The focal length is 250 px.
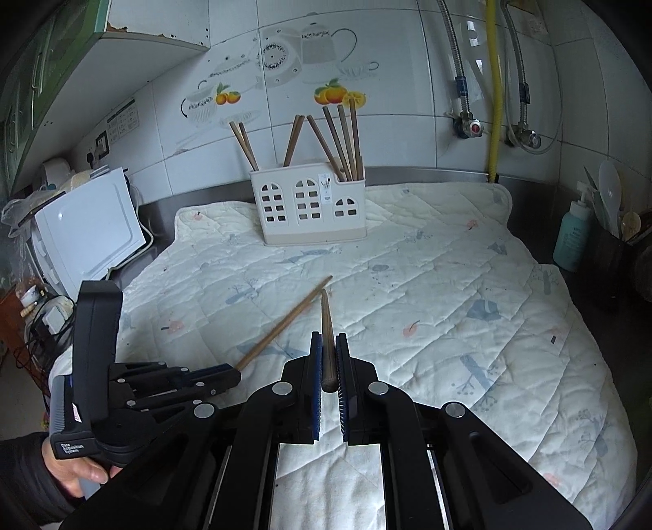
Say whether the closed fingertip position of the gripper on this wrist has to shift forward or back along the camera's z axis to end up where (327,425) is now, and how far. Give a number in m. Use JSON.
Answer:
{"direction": "forward", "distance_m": 0.042}

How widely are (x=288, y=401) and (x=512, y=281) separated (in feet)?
1.128

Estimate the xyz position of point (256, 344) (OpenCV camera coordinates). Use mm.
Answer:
(-73, 71, 255)

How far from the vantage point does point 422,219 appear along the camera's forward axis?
1.503ft

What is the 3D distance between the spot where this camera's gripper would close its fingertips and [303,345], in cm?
12.6

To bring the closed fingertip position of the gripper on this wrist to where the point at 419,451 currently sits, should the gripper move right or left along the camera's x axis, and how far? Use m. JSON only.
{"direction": "right", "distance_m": 0.021}

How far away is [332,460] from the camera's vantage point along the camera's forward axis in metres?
0.146

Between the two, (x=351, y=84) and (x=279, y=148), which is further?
(x=279, y=148)

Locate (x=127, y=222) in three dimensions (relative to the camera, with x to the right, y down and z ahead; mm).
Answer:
(-536, -148, 513)

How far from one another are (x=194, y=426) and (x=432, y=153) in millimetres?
528

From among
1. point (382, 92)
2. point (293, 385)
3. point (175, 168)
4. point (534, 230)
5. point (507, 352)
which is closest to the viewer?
point (293, 385)

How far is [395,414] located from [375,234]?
40.9cm

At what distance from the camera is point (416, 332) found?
24.2 centimetres

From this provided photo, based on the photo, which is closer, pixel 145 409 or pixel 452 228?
pixel 145 409

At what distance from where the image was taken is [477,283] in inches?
11.44

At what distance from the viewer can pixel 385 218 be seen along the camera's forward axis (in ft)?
1.581

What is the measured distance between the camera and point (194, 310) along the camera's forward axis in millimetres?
316

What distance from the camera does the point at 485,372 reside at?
0.601 feet

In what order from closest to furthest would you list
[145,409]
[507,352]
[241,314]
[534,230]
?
[145,409], [507,352], [241,314], [534,230]

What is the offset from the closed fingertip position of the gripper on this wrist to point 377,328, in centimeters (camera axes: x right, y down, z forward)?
(5.4, 1.7, 12.6)

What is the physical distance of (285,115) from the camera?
43.0 cm

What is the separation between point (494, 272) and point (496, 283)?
31 millimetres

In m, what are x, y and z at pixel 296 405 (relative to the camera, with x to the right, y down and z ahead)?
(-0.009, 0.040, 0.071)

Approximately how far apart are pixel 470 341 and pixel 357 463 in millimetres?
159

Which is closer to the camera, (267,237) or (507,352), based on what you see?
(507,352)

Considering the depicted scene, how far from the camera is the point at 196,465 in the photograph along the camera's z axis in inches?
1.61

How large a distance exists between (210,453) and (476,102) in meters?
0.580
